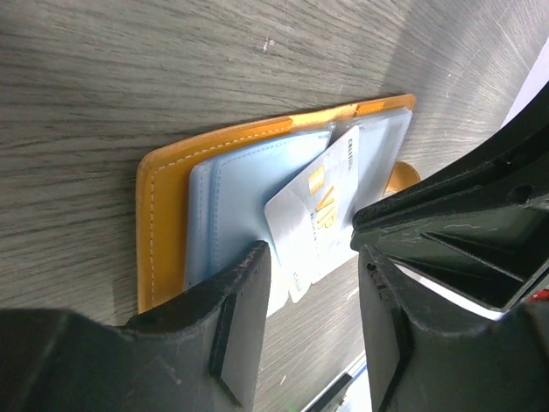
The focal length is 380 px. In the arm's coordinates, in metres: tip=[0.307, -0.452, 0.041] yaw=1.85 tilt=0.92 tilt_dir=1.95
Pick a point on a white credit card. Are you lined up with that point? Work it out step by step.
White credit card: pixel (308, 212)
Where the gripper would land, going straight down: (288, 235)
Gap right in the picture ≈ 0.013 m
Gap up in the picture ≈ 0.003 m
Picture right, in the arm's axes = (cos(yaw), sin(yaw)) = (cos(1.85), sin(1.85)) = (-0.276, 0.961)
Picture up, in the arm's axes = (-sin(yaw), cos(yaw)) = (-0.961, -0.276)
Move = gap right × picture right + gap up × picture up = 0.013 × (-0.276, 0.961) + 0.003 × (-0.961, -0.276) = (-0.006, 0.012) m
Goal = tip + move = (0.307, -0.452) + (-0.006, 0.012) = (0.301, -0.440) m
Distance to move = √((-0.006)² + 0.012²) = 0.013 m
Lined up (within 0.02 m)? 0.013 < 0.02, so yes
